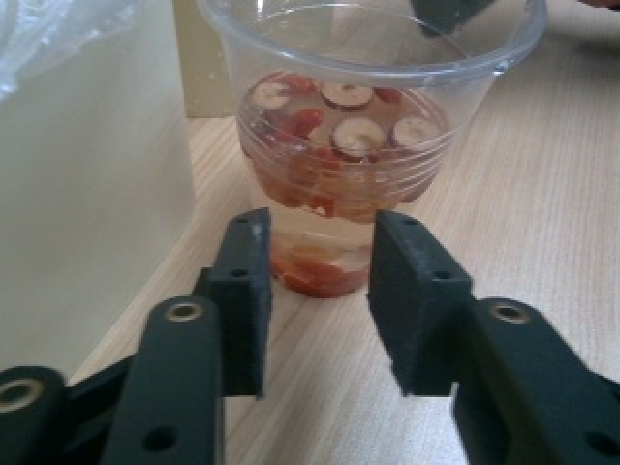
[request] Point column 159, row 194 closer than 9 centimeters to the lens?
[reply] No.
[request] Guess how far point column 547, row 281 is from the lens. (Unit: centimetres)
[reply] 16.0
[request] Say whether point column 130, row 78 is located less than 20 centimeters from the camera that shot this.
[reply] Yes.
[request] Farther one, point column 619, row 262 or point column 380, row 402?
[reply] point column 619, row 262
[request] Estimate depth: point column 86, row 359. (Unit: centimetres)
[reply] 12.7
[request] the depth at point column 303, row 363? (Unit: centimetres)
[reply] 13.4
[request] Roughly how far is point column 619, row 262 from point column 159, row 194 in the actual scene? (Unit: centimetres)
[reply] 17.2
